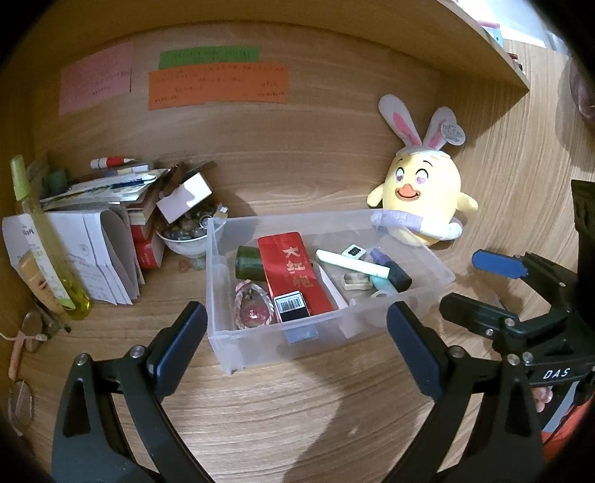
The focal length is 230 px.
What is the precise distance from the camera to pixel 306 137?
34.8 cm

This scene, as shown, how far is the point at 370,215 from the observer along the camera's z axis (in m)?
0.34

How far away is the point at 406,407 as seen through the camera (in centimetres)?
16.0

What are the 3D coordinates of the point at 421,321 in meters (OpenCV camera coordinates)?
(0.161, 0.105, 0.252)

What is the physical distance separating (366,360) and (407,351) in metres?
0.15

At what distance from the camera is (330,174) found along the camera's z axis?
399mm

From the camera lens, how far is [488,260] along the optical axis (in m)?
0.16

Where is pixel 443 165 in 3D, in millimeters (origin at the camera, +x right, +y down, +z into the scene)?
(242, -123, 307)

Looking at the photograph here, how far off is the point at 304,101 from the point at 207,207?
222 millimetres

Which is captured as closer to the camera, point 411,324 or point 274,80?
point 411,324

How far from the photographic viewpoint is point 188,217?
29.2 cm

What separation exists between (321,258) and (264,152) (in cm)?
18.7

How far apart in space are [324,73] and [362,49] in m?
0.09

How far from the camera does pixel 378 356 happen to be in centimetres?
21.3

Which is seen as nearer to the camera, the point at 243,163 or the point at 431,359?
the point at 431,359

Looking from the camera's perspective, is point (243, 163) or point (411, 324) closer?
point (411, 324)

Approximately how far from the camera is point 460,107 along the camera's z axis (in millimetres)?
299

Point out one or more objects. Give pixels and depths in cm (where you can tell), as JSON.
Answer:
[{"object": "yellow-green spray bottle", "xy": [45, 238]}, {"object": "red packet", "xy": [294, 275], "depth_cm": 25.3}, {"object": "dark green bottle", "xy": [247, 262], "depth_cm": 26.3}, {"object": "white marker", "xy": [353, 264], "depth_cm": 30.2}, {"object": "shelf", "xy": [483, 41]}, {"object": "clear plastic bin", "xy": [253, 349]}]
